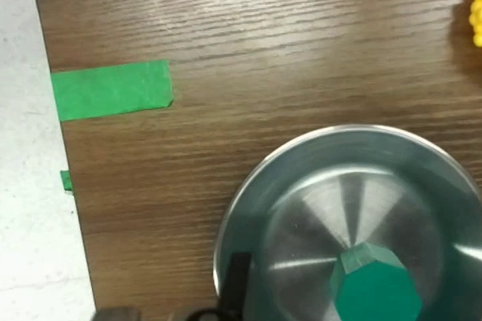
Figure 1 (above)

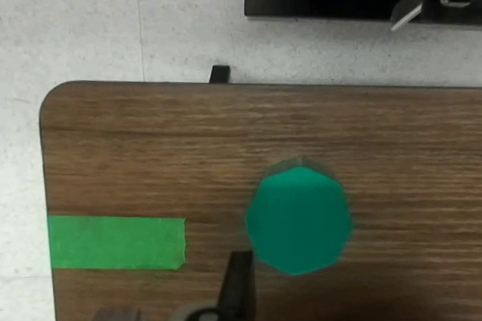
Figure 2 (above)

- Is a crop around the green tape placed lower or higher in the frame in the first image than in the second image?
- Higher.
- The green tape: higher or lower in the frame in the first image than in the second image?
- Higher.
